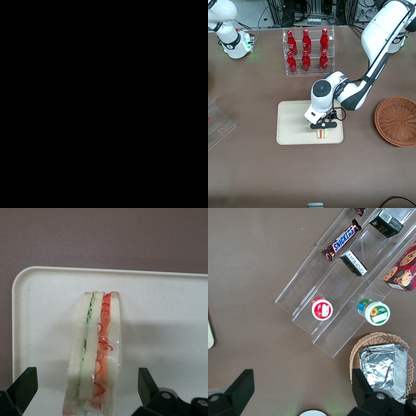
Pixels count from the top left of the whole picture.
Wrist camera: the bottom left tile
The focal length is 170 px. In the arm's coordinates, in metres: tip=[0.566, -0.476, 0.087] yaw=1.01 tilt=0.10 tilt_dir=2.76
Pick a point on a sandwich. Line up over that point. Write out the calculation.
Sandwich: pixel (96, 353)
Spot straight below the gripper: (88, 370)
Gap right in the image ≈ 0.007 m
Gap up in the image ≈ 0.016 m
Image right, in the arm's axes = (cos(yaw), sin(yaw)) = (cos(1.01), sin(1.01)) = (0.532, 0.847)
Image up, in the arm's axes = (-sin(yaw), cos(yaw)) = (-0.847, 0.532)
Move = gap right × image right + gap up × image up = 0.007 × (0.532, 0.847) + 0.016 × (-0.847, 0.532) = (-0.010, 0.014) m
New position = tip + move = (0.566, -0.476) + (-0.010, 0.014) = (0.556, -0.462) m
Distance to move = √((-0.010)² + 0.014²) = 0.017 m
Already lined up (within 0.02 m)? 0.017 < 0.02, so yes
